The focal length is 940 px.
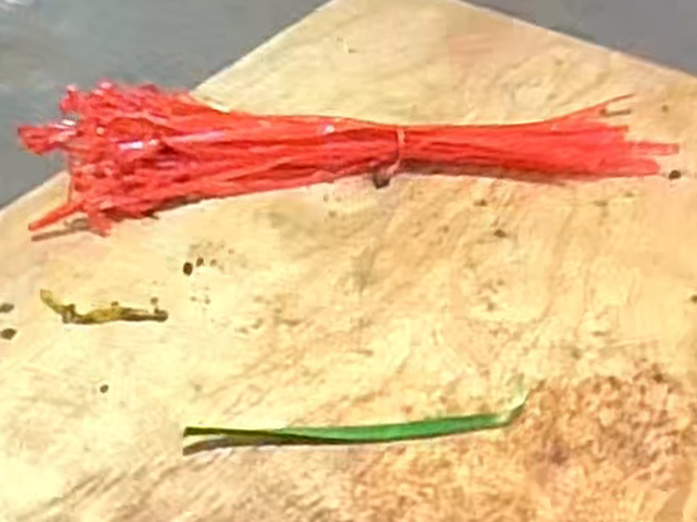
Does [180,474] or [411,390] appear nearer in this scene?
[180,474]

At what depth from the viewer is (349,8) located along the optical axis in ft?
2.367

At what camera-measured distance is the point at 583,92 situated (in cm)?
64.7

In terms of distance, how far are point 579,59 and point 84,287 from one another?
420 millimetres

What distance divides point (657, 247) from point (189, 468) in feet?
0.957

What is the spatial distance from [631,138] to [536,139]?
73 millimetres

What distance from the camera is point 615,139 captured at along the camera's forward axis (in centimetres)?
58.8

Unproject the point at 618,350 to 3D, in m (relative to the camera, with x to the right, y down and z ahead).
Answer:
(0.130, 0.043, 0.452)

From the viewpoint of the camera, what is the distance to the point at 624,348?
454 millimetres

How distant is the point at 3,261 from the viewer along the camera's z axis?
0.452 meters

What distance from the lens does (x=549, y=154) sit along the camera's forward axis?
1.843 ft

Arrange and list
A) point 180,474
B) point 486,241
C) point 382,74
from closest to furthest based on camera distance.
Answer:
1. point 180,474
2. point 486,241
3. point 382,74

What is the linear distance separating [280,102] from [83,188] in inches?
5.73

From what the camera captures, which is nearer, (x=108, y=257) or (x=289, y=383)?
(x=289, y=383)

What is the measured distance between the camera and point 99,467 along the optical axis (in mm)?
367

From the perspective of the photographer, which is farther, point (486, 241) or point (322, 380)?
point (486, 241)

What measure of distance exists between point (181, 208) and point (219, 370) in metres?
0.118

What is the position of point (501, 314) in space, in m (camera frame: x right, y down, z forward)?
(0.075, 0.026, 0.462)

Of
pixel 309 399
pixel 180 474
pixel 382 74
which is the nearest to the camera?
pixel 180 474

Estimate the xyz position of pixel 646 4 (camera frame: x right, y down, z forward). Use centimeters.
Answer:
(53.5, -46.2, 168.8)

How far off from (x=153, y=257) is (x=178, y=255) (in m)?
0.012

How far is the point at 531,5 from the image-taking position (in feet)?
5.442

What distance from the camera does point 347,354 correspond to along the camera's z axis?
0.430 metres
